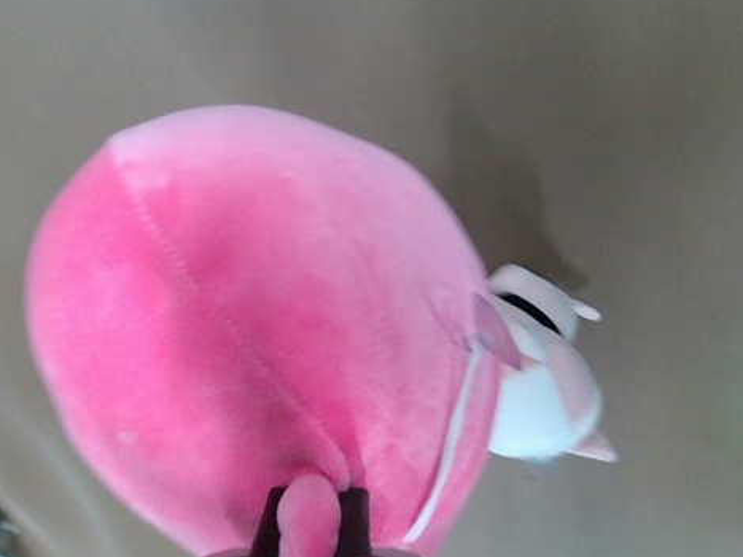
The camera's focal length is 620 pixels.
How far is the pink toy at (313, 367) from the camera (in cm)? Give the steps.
Real size ≈ 14.9 cm
Edges: (108, 144), (453, 519)
Apparent size = √((453 − 108)² + (519 − 144)²) = 510 px
Distance from the camera = focal length × real size ÷ apparent size = 620 × 14.9 ÷ 510 = 18.1 cm
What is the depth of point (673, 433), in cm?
71.7
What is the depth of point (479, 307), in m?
0.179
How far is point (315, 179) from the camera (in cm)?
18.0
